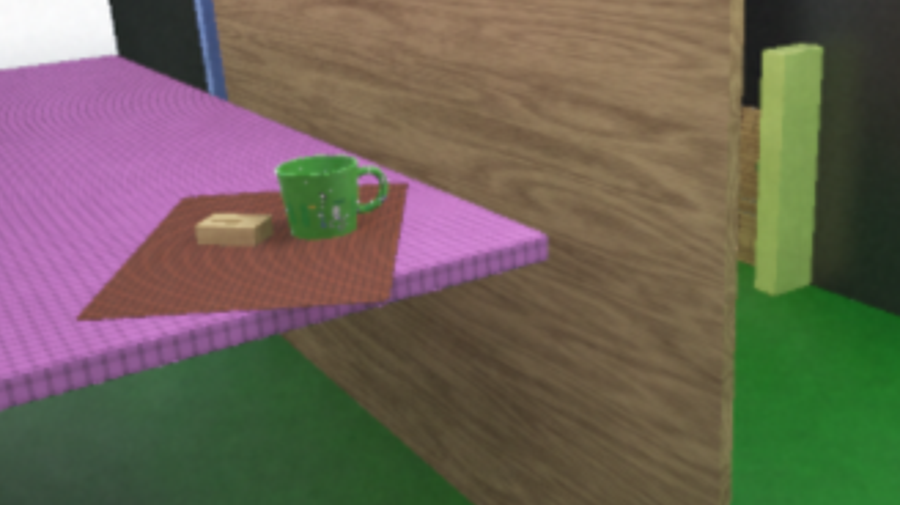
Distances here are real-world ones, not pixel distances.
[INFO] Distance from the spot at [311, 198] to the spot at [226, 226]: 10.0 cm
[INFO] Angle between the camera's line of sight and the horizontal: 19°
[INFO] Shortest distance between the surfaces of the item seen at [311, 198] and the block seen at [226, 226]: 1.7 cm
